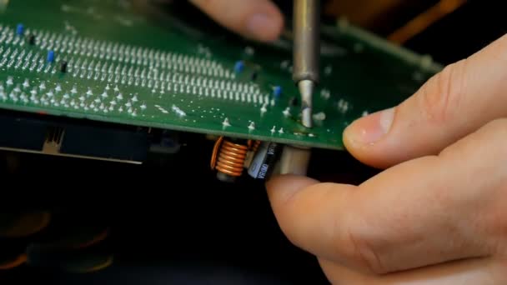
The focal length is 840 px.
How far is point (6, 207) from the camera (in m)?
0.282
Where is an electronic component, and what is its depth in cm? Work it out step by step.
Position in the image: (232, 157)
Endpoints: (217, 177), (248, 140)
Apparent size = √((248 − 217)² + (177 − 140)²) = 48 px
Real size ≈ 1.5 cm
Depth = focal length × real size / apparent size = 840 × 1.5 / 48 = 26.2 cm
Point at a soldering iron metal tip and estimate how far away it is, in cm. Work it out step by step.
Position in the image: (306, 102)
Endpoints: (306, 80), (307, 127)
Apparent size = √((307 − 306)² + (127 − 80)²) = 47 px
Real size ≈ 1.5 cm
Depth = focal length × real size / apparent size = 840 × 1.5 / 47 = 26.8 cm
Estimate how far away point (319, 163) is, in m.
0.300
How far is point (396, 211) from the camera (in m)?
0.234
